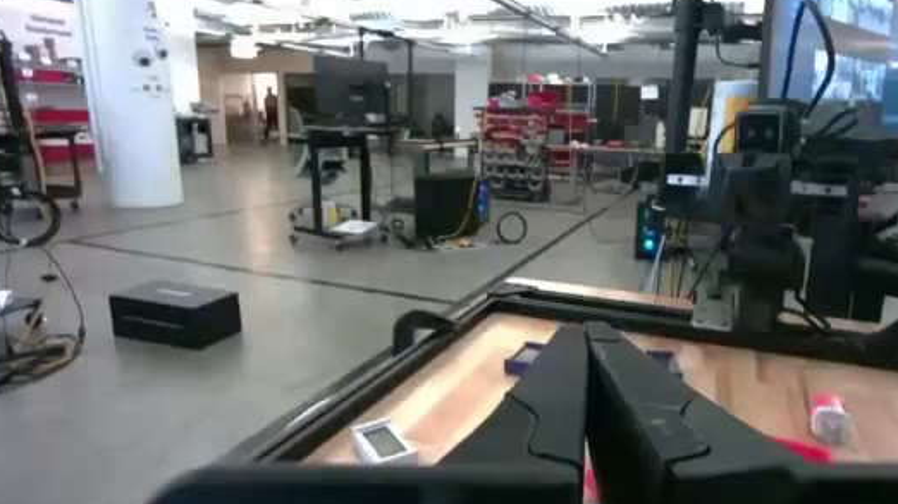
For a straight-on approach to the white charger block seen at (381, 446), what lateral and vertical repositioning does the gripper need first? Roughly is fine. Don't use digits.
Five inches left / ten inches down
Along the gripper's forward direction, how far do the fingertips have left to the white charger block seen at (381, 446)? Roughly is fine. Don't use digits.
Eleven inches
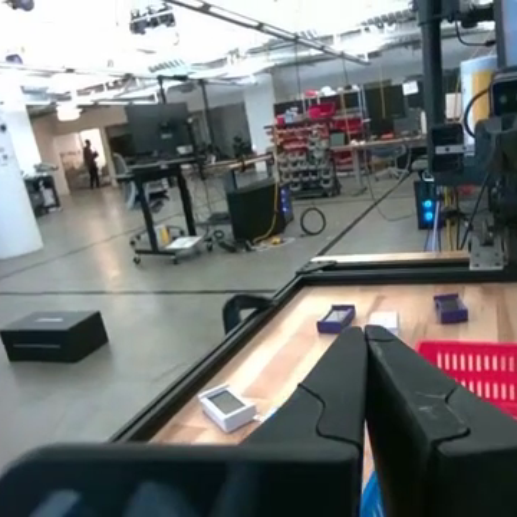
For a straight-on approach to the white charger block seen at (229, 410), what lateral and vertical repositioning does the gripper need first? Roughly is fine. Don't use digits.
Four inches left / nine inches down
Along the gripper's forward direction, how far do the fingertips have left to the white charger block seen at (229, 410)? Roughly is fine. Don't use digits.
Eleven inches
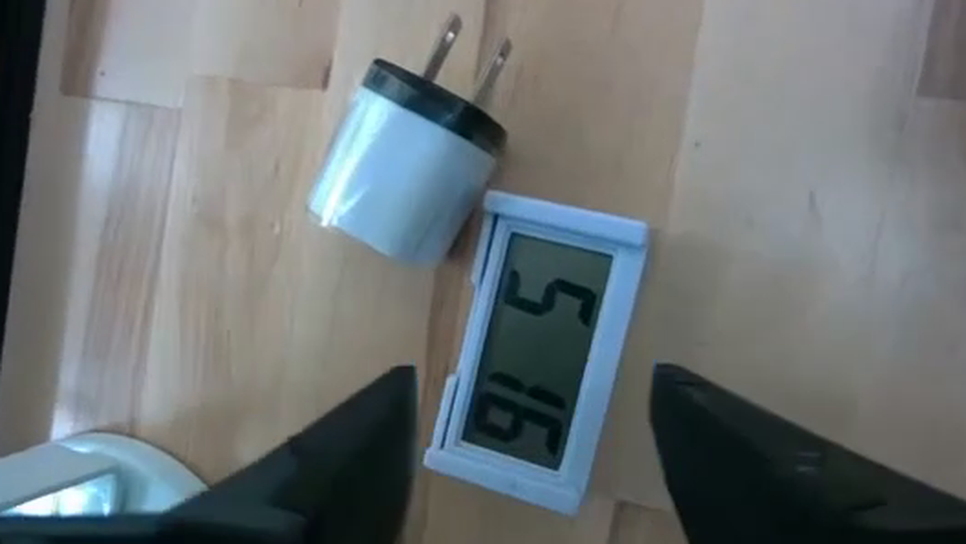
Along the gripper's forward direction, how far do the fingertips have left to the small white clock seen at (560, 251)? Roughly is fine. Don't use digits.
One inch
